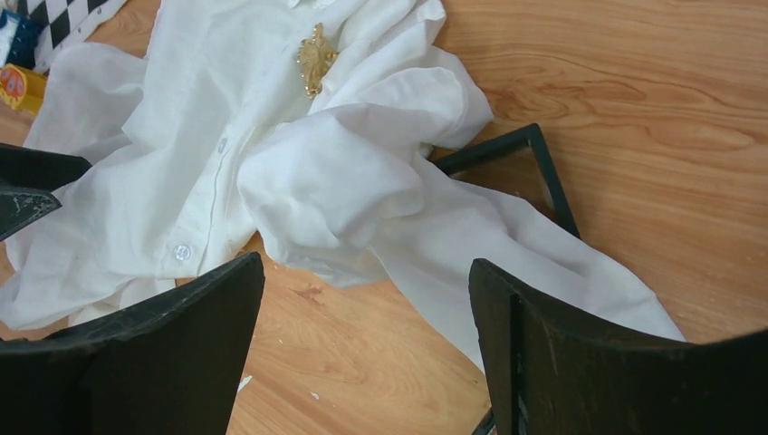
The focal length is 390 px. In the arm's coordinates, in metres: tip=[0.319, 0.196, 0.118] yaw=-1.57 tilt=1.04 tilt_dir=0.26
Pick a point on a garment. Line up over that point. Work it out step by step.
Garment: pixel (227, 159)
Going straight down, the gripper lands at: (407, 261)
Offset right in the image ≈ -0.142 m
Offset up in the image ≈ 0.071 m
Image right, in the arm's axes = (cos(yaw), sin(yaw)) = (cos(-1.57), sin(-1.57)) = (0.001, -1.000)
Image up, in the arm's axes = (-sin(yaw), cos(yaw)) = (1.000, 0.001)
Move = offset right × image right + offset up × image up = -0.142 × (0.001, -1.000) + 0.071 × (1.000, 0.001) = (0.071, 0.142) m
Goal = tip + move = (0.319, 0.196) + (0.071, 0.142) = (0.390, 0.338) m
Distance to move = √(0.071² + 0.142²) = 0.159 m
Lined up before the move (within 0.02 m)? 0.159 ≥ 0.02, so no
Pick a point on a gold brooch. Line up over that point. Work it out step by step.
Gold brooch: pixel (318, 54)
Going straight down, the gripper lands at: (407, 261)
Offset right in the image ≈ -0.061 m
Offset up in the image ≈ 0.126 m
Image right, in the arm's axes = (cos(yaw), sin(yaw)) = (cos(-1.57), sin(-1.57)) = (0.001, -1.000)
Image up, in the arm's axes = (-sin(yaw), cos(yaw)) = (1.000, 0.001)
Move = offset right × image right + offset up × image up = -0.061 × (0.001, -1.000) + 0.126 × (1.000, 0.001) = (0.126, 0.061) m
Goal = tip + move = (0.319, 0.196) + (0.126, 0.061) = (0.445, 0.257) m
Distance to move = √(0.126² + 0.061²) = 0.140 m
Lined up before the move (within 0.02 m)? 0.140 ≥ 0.02, so no
